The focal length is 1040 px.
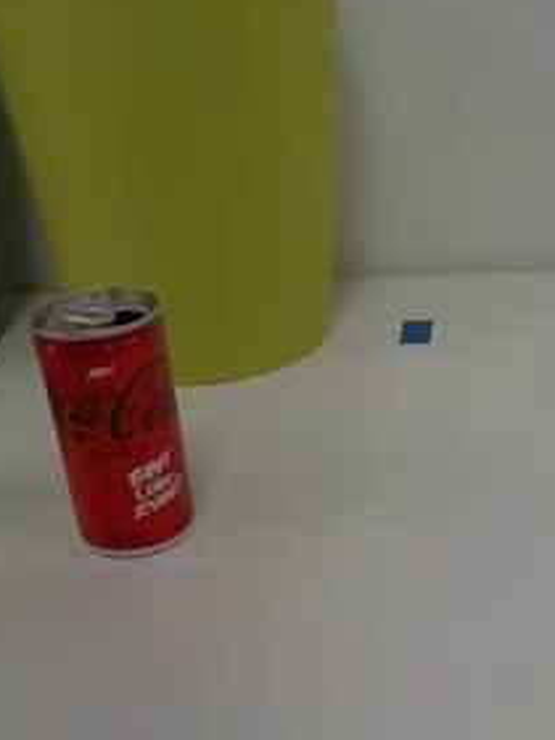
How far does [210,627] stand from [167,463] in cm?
7.7

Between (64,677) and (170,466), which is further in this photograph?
(170,466)

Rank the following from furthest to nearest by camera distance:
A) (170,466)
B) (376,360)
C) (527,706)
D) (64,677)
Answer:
(376,360) → (170,466) → (64,677) → (527,706)

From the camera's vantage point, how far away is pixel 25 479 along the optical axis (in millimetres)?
519

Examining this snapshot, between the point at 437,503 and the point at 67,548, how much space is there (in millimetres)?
166

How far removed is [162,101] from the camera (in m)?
0.53

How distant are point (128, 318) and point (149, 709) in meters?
0.16

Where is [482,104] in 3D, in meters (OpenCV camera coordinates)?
(0.129, -0.163, 0.676)

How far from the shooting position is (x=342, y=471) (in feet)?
1.62

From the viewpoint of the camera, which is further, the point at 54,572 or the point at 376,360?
the point at 376,360

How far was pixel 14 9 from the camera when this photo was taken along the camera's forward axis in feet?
1.73

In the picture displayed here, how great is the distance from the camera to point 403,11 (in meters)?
0.66

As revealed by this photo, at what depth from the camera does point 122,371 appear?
0.41 meters

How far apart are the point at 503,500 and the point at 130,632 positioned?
0.17 meters

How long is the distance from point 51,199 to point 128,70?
0.10 meters

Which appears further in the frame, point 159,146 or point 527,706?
point 159,146

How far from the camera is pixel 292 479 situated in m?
0.49

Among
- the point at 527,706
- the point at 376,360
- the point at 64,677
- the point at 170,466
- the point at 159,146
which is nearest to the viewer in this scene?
the point at 527,706

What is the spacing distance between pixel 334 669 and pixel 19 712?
0.11m

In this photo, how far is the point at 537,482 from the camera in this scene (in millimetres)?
468

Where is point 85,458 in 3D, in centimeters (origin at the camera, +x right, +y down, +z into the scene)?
(-7.8, 3.7, 42.7)

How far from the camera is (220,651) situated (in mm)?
381

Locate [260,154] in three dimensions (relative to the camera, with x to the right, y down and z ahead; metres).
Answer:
(-0.008, -0.108, 0.559)
